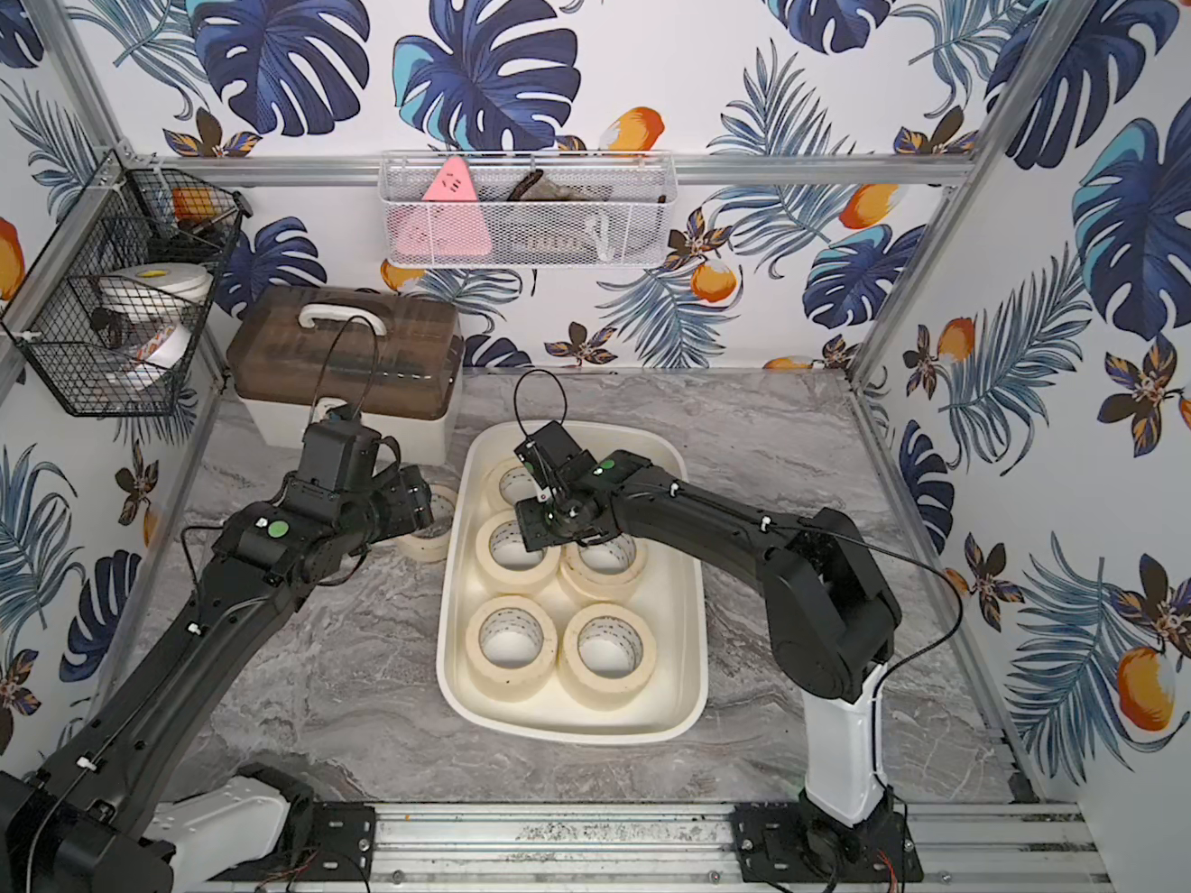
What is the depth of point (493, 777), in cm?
81.2
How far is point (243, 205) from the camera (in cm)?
94.4
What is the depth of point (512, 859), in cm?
75.3
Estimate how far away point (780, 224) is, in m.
1.02
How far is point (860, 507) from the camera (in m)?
1.05
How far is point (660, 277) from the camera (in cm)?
111.5
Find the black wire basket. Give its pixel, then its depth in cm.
(115, 324), 95.8 cm
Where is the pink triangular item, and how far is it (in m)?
(449, 225), 0.886 m
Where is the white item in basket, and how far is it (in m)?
(162, 302), 0.819 m
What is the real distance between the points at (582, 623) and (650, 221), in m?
0.56
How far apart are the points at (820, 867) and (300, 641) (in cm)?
67.1
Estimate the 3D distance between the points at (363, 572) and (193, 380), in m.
0.51
